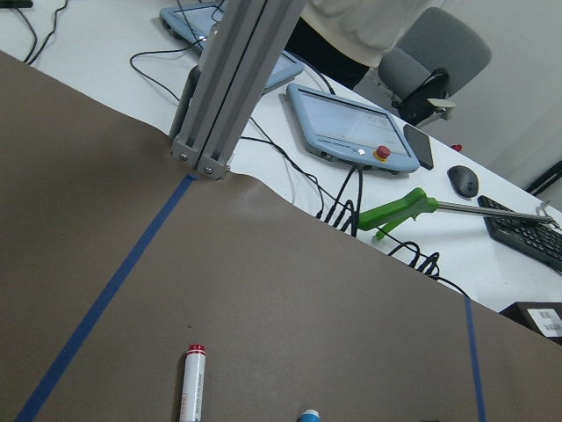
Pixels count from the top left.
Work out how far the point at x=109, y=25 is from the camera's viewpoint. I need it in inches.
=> Around 30.1 in
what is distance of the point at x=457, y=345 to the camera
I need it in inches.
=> Around 18.0 in
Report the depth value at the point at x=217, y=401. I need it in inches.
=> Around 12.0 in
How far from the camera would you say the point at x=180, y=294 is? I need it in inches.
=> Around 13.7 in
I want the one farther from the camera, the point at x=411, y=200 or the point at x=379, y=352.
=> The point at x=411, y=200
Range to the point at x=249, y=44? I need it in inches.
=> Around 15.0 in
